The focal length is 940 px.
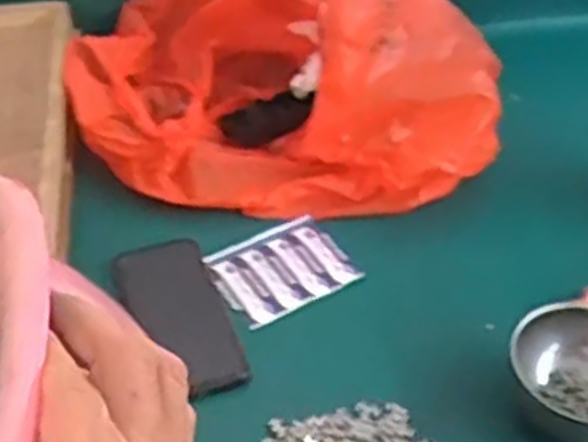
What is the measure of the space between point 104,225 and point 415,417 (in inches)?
12.62

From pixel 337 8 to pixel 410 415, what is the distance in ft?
1.224

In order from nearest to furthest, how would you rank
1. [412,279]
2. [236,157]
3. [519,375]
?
[519,375]
[412,279]
[236,157]

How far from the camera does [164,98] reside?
3.087ft

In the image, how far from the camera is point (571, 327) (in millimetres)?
711

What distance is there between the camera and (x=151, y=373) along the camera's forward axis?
1.018 ft

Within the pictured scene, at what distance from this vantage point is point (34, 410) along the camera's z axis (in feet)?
0.956

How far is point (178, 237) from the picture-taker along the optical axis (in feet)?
2.718

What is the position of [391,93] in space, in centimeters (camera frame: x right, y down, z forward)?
(8.2, -10.7, 79.0)

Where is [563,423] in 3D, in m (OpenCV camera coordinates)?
(0.192, 0.145, 0.679)

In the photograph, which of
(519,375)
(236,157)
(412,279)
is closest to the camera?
(519,375)

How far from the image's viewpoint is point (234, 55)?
977 millimetres

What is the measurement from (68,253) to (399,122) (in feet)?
1.006

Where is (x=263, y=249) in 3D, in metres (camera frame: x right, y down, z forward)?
(-0.027, 0.025, 0.833)

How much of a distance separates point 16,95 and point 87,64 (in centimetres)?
7.5

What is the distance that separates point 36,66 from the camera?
3.068 ft

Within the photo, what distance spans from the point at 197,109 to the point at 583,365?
41.5 centimetres

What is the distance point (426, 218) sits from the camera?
2.734 feet

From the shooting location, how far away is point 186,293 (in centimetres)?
78.9

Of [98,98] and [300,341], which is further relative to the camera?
[98,98]

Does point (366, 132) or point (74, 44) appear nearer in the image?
point (366, 132)

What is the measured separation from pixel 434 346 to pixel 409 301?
0.163 ft

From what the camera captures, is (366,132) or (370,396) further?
(366,132)
